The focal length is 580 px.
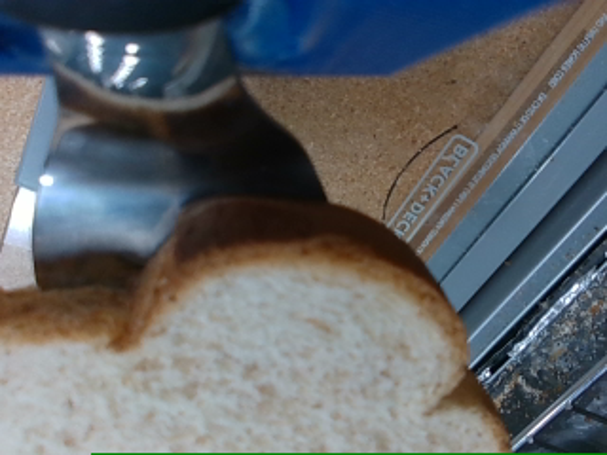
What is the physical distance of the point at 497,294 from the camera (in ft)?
0.733

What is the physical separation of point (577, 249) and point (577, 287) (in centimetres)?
1.6

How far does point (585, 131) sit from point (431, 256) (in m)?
0.070

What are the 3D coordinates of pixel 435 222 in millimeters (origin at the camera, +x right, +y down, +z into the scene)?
(47, -1, 222)

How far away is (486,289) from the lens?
0.229 meters

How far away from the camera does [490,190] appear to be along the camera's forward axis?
21.4 cm

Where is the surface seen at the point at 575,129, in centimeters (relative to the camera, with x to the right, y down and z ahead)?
(8.9, -3.2, 19.9)

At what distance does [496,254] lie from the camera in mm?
224

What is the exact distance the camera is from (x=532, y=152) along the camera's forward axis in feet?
0.675

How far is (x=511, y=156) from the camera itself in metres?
0.208

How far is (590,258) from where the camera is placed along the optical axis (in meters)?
0.207

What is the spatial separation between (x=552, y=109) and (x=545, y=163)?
1.9cm

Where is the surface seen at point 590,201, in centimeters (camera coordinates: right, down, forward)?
(9.6, -0.8, 20.1)

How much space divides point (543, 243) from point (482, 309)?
35mm

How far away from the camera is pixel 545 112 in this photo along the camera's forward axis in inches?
7.87

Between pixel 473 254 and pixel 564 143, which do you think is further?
pixel 473 254

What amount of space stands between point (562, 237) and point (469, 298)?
1.77 inches

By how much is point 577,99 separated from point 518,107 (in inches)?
0.73

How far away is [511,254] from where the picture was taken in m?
0.223
